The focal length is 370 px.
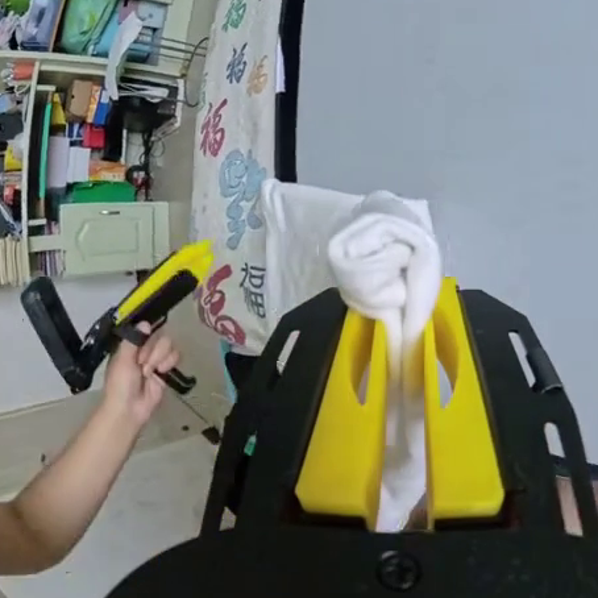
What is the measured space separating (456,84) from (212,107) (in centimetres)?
62.9

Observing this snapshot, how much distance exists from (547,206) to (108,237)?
8.606 ft

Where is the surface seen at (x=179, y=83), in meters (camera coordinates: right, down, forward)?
(-0.860, -1.372, 2.218)

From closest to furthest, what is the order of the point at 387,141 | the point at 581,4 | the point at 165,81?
the point at 581,4 < the point at 387,141 < the point at 165,81

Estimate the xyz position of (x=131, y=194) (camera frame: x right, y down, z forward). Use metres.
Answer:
(-1.241, -0.722, 2.568)

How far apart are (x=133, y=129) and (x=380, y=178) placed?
2857 millimetres

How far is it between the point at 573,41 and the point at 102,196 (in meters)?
2.78

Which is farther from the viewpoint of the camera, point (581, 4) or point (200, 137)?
point (200, 137)

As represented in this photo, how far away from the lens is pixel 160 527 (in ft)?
5.48

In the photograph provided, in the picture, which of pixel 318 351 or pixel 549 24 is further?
pixel 549 24

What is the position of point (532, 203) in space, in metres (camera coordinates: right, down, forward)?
(0.199, -0.085, 0.271)

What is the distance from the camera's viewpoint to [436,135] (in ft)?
1.10

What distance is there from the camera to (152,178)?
2861 mm

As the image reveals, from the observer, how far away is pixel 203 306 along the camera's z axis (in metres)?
0.85

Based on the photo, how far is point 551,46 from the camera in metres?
0.23

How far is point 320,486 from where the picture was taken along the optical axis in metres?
0.06

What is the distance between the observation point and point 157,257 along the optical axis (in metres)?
2.61

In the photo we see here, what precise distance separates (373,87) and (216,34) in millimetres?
631

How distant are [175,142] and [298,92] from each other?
2.21m

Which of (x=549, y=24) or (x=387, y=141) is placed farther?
(x=387, y=141)

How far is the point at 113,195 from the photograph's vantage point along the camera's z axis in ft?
8.12

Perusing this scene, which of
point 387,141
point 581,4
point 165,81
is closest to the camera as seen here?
point 581,4

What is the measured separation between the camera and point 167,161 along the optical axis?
2.57 metres
